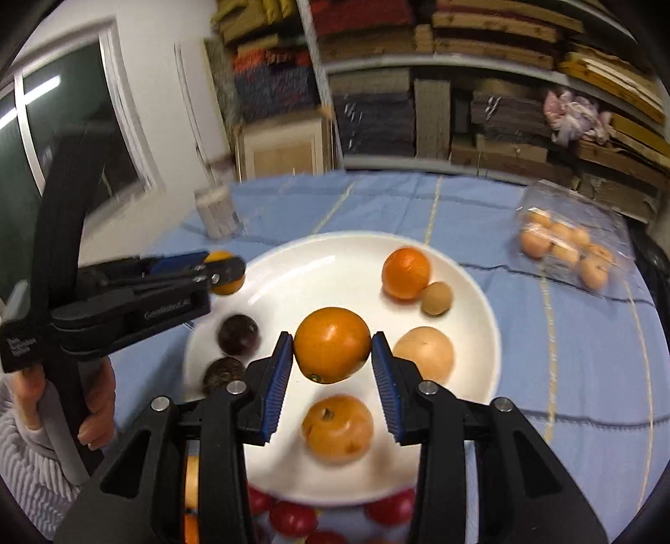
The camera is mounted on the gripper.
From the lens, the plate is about two hundred eighty-two millimetres away.
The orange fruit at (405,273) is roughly forty-three millimetres across.
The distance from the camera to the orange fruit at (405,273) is two hundred fourteen millimetres.
